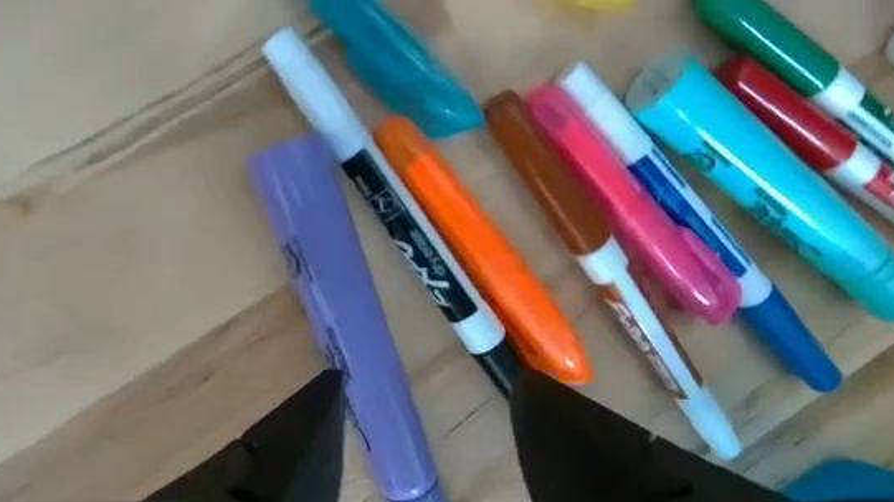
- If the image were rotated 90 degrees counterclockwise, would the purple marker at 294,167 be above or below the orange marker at 541,329?
= below
- Which way would a fan aimed from the orange marker at 541,329 at the purple marker at 294,167 push the air, left or right as seen by the camera?
= left
